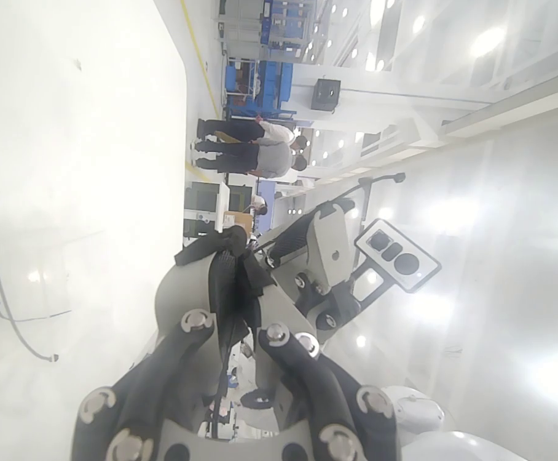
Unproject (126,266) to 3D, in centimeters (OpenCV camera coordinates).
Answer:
(-23.9, 5.9, 39.3)

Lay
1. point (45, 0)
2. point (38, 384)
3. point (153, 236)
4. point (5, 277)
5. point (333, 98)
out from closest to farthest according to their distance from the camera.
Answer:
1. point (5, 277)
2. point (38, 384)
3. point (45, 0)
4. point (153, 236)
5. point (333, 98)

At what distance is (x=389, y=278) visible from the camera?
24.9 cm

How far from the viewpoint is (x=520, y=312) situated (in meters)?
3.852

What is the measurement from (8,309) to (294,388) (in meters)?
0.238

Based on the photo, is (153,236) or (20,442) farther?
(153,236)

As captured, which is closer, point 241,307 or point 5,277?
point 241,307

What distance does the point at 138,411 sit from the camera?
0.056m

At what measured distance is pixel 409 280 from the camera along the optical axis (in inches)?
9.46

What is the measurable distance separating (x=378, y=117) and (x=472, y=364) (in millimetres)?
3940

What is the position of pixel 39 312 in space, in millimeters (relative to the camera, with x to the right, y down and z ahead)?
(-214, 74, 209)

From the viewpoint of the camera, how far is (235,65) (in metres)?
4.793

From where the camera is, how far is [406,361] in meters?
4.821

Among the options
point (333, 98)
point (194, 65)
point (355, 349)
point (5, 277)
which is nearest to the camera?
point (5, 277)

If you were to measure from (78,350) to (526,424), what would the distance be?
202.70 inches

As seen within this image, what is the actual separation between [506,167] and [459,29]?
202.6cm

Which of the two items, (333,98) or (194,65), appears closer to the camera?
(194,65)

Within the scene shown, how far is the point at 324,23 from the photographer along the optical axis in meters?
4.768

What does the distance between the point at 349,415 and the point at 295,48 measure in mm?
5237

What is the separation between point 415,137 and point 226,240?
17.656 ft

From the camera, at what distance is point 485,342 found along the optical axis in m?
4.101

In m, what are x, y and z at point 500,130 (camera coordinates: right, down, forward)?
(2.914, -1.272, 4.351)

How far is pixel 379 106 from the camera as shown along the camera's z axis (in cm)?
474.6
